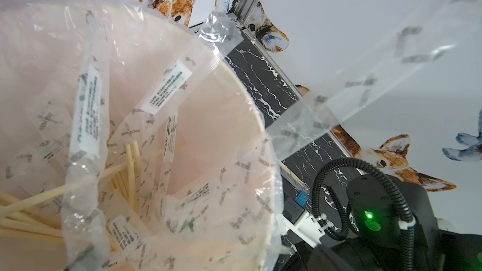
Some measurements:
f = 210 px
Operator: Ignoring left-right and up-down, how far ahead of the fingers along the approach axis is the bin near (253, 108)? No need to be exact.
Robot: Roughly 7 cm.
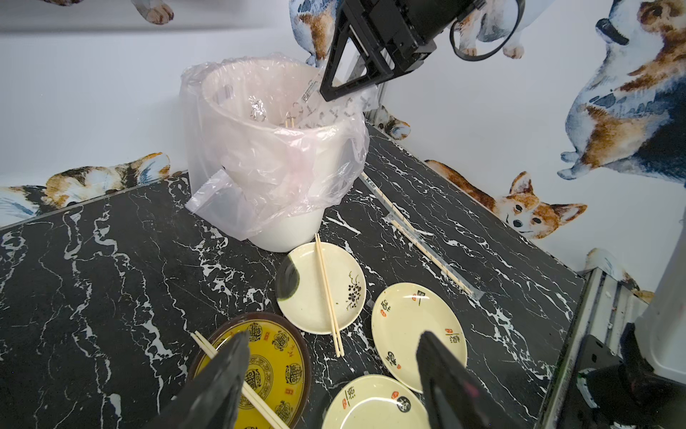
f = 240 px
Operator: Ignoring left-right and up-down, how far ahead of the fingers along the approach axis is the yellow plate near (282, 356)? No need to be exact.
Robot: Roughly 15 cm.
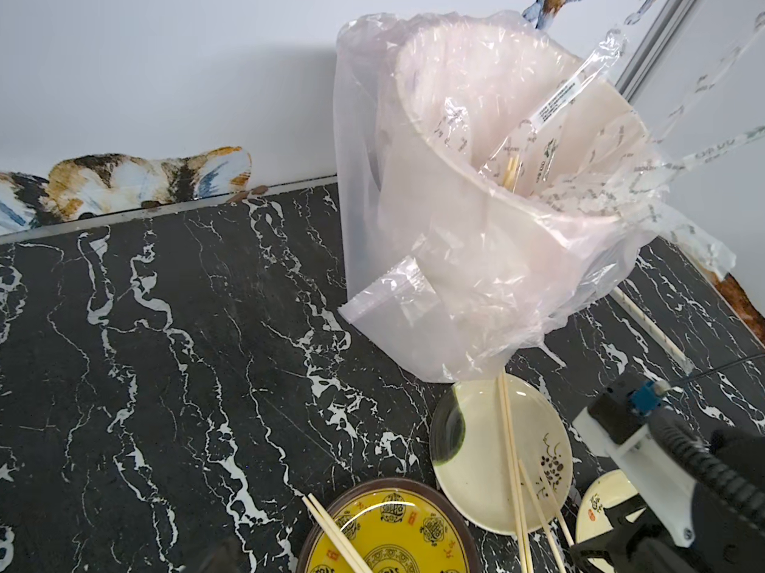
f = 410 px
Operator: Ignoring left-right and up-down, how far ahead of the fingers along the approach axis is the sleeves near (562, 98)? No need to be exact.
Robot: Roughly 30 cm.
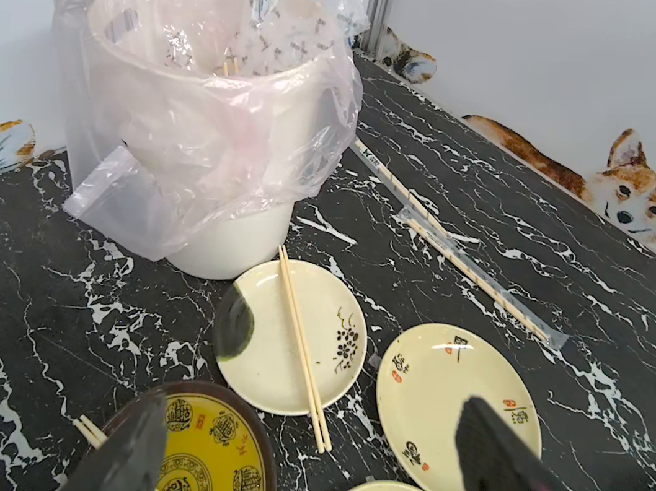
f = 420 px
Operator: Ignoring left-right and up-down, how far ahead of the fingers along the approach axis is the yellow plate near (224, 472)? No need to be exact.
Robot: Roughly 14 cm.
